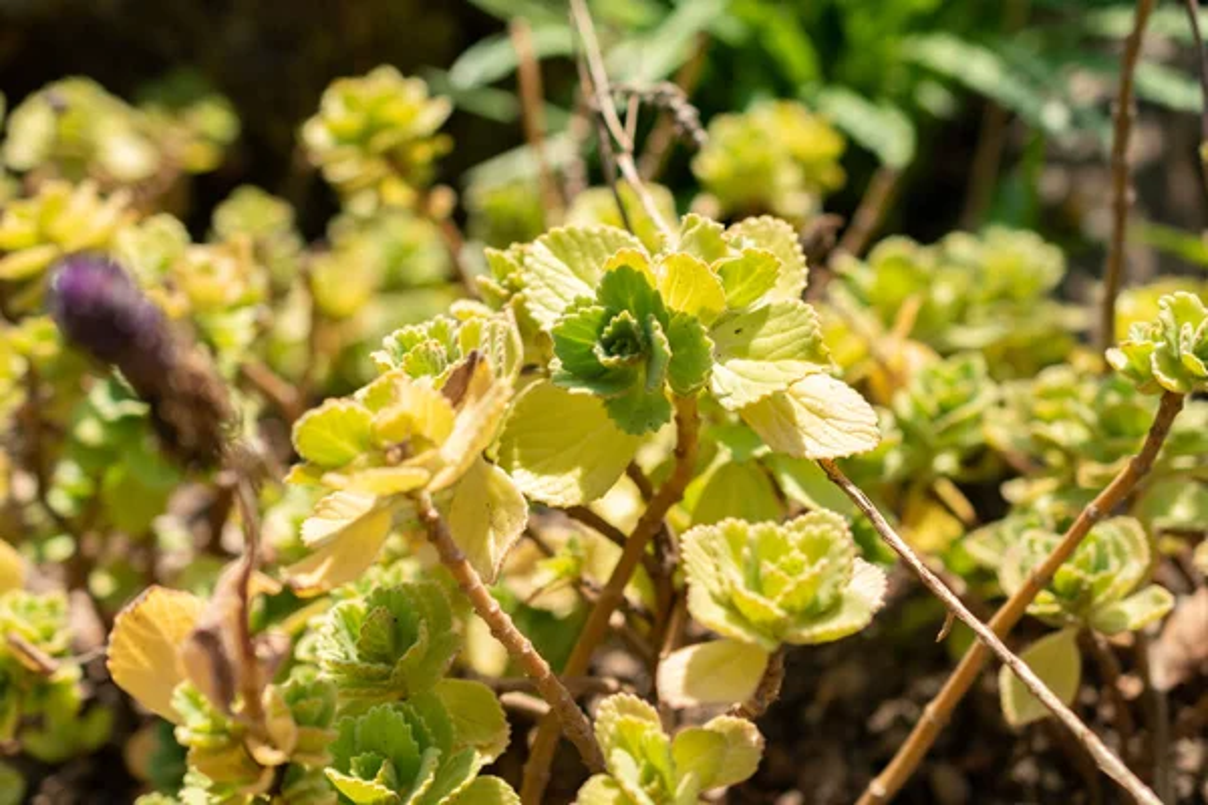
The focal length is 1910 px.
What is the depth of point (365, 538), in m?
0.338
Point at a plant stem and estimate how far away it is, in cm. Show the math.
Pixel: (1011, 606)
Edges: (858, 803), (1176, 397)
Span in pixels = √((1176 - 858)² + (803 - 397)²) = 516 px
Actual span ≈ 10.6 cm
Distance = focal length · actual span / span in pixels = 1910 · 10.6 / 516 = 39.2 cm
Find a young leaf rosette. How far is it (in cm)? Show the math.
Pixel: (669, 349)
Edges: (556, 353), (822, 341)
Span in pixels = √((822 - 556)² + (353 - 341)²) = 266 px
Actual span ≈ 5.1 cm
Distance = focal length · actual span / span in pixels = 1910 · 5.1 / 266 = 36.6 cm
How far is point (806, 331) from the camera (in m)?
0.363
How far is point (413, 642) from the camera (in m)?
0.364
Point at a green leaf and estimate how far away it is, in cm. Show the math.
Pixel: (562, 445)
Edges: (506, 423), (623, 471)
Span in pixels = √((623 - 506)² + (471 - 423)²) = 126 px
Actual span ≈ 2.5 cm
Distance = focal length · actual span / span in pixels = 1910 · 2.5 / 126 = 37.9 cm
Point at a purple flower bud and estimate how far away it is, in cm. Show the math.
Pixel: (141, 355)
Edges: (63, 260), (222, 451)
Span in pixels = √((222 - 63)² + (451 - 260)²) = 249 px
Actual span ≈ 3.9 cm
Distance = focal length · actual span / span in pixels = 1910 · 3.9 / 249 = 29.9 cm
